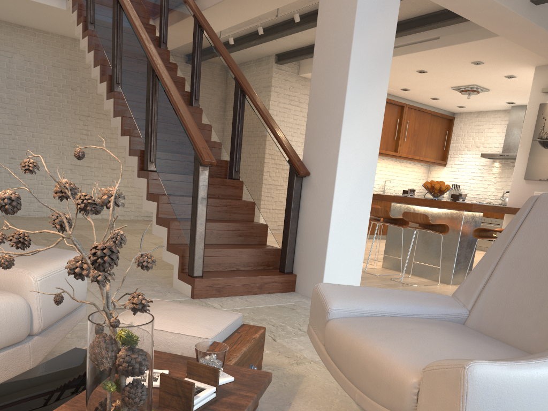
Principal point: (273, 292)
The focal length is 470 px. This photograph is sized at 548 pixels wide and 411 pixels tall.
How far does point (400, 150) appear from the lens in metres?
9.56

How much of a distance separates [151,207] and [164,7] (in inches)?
129

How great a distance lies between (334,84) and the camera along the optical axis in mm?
3631

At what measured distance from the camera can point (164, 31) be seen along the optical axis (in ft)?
19.4

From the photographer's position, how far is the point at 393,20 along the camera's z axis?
363 cm

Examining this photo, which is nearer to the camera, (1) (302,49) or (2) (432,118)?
(1) (302,49)

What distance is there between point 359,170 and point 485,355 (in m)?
2.53

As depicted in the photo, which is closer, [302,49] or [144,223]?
[302,49]

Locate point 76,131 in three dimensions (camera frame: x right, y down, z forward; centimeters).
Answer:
(-330, -269, 781)

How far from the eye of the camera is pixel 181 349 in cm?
160

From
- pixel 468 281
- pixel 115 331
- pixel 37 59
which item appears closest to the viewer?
pixel 115 331

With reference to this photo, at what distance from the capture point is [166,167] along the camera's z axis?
397 cm

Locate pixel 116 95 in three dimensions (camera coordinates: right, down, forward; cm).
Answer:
(-161, -202, 478)

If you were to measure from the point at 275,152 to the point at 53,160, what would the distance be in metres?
5.16

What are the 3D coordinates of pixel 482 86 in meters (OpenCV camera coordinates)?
(3.47, -3.42, 7.74)

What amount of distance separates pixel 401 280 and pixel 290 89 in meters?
4.77

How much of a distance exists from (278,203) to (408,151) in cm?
657

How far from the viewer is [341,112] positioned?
11.8 ft

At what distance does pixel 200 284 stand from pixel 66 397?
2.37 metres

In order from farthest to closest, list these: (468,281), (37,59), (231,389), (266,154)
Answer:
(37,59) → (266,154) → (468,281) → (231,389)

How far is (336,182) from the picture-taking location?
12.1 ft

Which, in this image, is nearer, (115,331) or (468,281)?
(115,331)

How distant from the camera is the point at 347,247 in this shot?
3930mm
